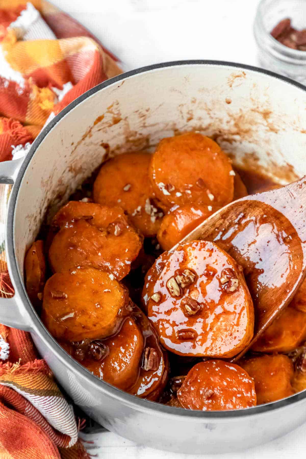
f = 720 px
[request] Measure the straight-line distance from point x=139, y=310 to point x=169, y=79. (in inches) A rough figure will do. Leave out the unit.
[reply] 5
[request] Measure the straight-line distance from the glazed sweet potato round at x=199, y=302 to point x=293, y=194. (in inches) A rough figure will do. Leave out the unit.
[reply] 3
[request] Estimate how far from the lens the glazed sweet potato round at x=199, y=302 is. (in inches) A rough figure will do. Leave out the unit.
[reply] 15
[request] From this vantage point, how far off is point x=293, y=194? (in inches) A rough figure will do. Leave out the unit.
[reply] 16
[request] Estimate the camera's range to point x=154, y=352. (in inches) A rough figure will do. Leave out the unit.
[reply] 15
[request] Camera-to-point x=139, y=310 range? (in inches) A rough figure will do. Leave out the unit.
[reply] 16
